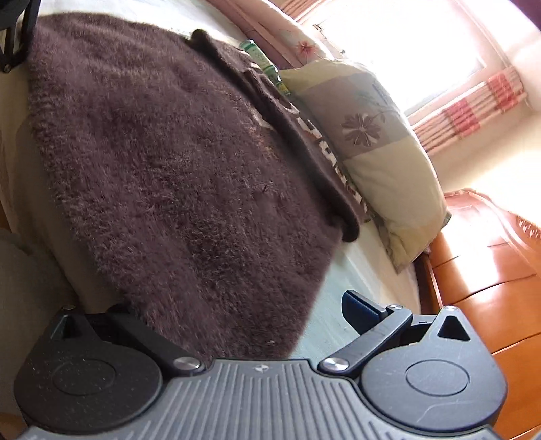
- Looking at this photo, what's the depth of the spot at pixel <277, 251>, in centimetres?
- About 21.7cm from the camera.
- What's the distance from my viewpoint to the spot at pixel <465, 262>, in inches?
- 27.9in.
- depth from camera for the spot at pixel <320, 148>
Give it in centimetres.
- Its depth is about 43.8cm.
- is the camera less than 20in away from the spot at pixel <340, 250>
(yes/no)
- yes
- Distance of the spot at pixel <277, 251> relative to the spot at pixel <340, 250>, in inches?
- Best guess: 6.5in.
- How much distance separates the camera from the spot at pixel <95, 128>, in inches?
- 5.1in or so.
